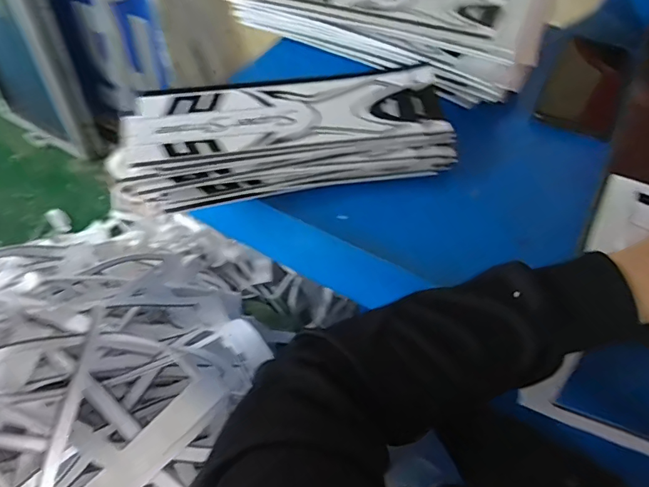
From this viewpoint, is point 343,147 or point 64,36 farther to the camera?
point 64,36

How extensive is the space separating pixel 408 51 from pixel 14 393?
0.513 meters

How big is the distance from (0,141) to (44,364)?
2256mm

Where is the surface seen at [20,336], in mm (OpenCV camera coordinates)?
(-317, 98, 525)

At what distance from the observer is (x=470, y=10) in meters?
0.524

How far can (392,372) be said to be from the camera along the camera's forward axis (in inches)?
11.83

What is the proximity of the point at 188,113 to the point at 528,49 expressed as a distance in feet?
1.213

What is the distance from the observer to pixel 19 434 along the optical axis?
18.31 inches

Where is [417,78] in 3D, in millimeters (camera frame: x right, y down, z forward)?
(93, -163, 472)

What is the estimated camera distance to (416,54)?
50.1 centimetres

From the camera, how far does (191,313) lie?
0.632 m

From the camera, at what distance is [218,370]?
527mm

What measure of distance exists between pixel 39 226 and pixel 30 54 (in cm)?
62.6

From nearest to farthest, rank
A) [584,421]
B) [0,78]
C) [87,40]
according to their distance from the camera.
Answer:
[584,421] < [87,40] < [0,78]

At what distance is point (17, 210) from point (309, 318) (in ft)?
4.757

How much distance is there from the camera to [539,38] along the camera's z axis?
542mm

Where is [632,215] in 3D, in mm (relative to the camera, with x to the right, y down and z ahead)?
(259, -23, 389)

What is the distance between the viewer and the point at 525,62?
495 millimetres

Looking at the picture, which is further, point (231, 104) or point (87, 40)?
point (87, 40)

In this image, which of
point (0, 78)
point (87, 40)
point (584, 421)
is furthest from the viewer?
point (0, 78)

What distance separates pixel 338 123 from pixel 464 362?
0.264 meters

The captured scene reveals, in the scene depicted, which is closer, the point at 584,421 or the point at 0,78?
the point at 584,421

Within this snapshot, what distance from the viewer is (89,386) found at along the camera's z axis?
485mm
